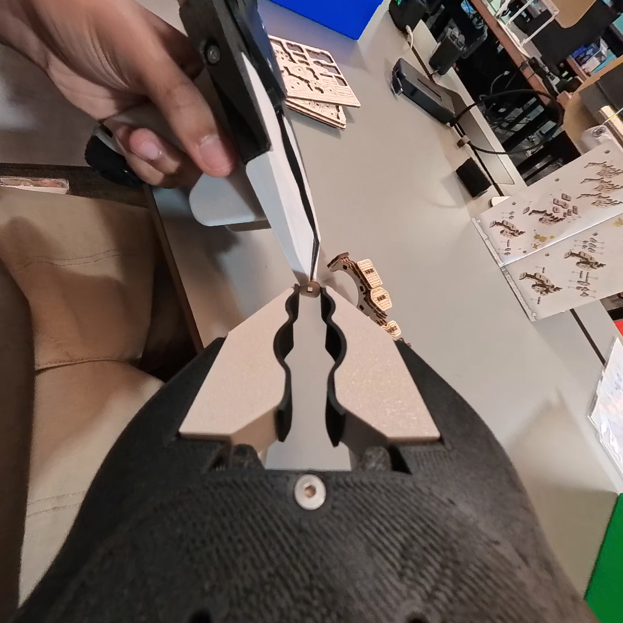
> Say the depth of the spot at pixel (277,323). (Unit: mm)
102
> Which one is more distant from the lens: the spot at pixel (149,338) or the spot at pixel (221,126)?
spot at pixel (149,338)
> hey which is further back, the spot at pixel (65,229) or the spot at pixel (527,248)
spot at pixel (527,248)
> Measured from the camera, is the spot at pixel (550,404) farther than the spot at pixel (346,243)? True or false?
True.
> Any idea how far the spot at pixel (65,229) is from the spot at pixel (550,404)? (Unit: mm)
548
